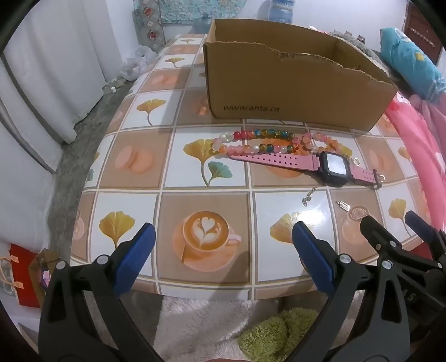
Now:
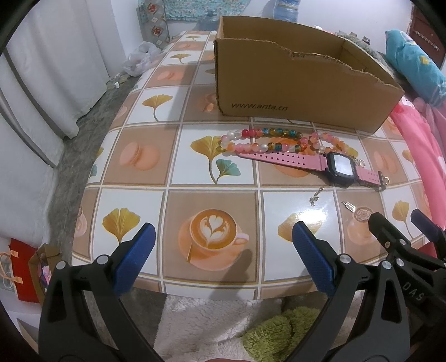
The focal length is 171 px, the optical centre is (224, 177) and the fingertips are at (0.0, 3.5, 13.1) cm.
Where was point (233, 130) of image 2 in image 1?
[225, 132]
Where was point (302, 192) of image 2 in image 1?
[294, 192]
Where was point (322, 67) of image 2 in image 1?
[314, 66]
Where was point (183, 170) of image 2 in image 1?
[176, 173]
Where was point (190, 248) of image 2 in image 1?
[183, 250]
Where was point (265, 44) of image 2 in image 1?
[254, 46]
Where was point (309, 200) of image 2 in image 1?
[302, 201]
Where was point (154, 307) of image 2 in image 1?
[153, 310]
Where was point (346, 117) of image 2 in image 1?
[339, 116]
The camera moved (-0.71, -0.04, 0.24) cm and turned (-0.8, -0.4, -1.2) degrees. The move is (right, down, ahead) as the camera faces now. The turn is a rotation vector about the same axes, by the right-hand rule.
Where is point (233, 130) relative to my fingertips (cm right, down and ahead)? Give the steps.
In image 1: (225, 132)
Lens distortion: small
Without the rotation = (225, 132) rotated by (0.8, 0.4, 1.2) degrees = (227, 129)
Parallax in x = 227 - 233 = -6 px, too small to triangulate
Estimated depth ≈ 21.8 cm
Right of the camera ≈ 1.2 cm
Down from the camera ≈ -6.2 cm
Offset = (right, down, depth) - fingertips = (1.2, -6.2, 21.8) - (0.0, 3.5, 13.1) = (1.2, -9.7, 8.7) cm
Between the fingers? no
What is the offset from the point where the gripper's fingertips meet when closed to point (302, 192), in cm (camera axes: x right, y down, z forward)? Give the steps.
In image 1: (294, 192)
Lens distortion: small
Without the rotation = (294, 192) rotated by (0.8, 0.4, 1.2) degrees = (295, 191)
Parallax in x = 295 - 302 = -7 px, too small to triangulate
Estimated depth ≈ 17.5 cm
Right of the camera ≈ 8.6 cm
Down from the camera ≈ 1.7 cm
Offset = (right, down, depth) - fingertips = (8.6, 1.7, 17.5) - (0.0, 3.5, 13.1) = (8.6, -1.8, 4.4) cm
Between the fingers? no
